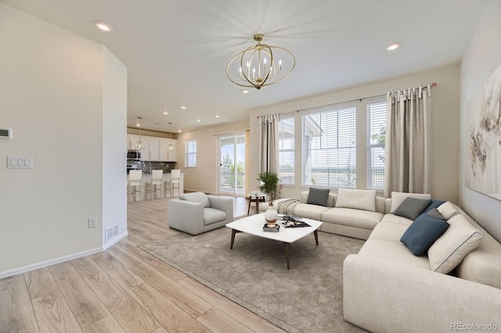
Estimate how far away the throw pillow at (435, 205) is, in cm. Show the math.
Endpoints: (425, 209), (445, 200)
Physical size ~ 31.8 cm
Size in pixels = sqrt((445 - 425)**2 + (209 - 200)**2) = 22 px
Focal length ~ 200 px
Distance = focal length * physical size / size in pixels = 200 * 31.8 / 22 = 289.1 cm
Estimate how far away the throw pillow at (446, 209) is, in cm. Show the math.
Endpoints: (442, 203), (452, 216)
Physical size ~ 19.5 cm
Size in pixels = sqrt((452 - 442)**2 + (216 - 203)**2) = 16 px
Distance = focal length * physical size / size in pixels = 200 * 19.5 / 16 = 243.8 cm
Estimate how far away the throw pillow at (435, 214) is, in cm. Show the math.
Endpoints: (425, 213), (446, 219)
Physical size ~ 24.0 cm
Size in pixels = sqrt((446 - 425)**2 + (219 - 213)**2) = 22 px
Distance = focal length * physical size / size in pixels = 200 * 24.0 / 22 = 218.2 cm
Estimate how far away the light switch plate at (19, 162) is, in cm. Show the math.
Endpoints: (6, 162), (32, 162)
Physical size ~ 29.0 cm
Size in pixels = 32 - 6 = 26 px
Distance = focal length * physical size / size in pixels = 200 * 29.0 / 26 = 223.1 cm
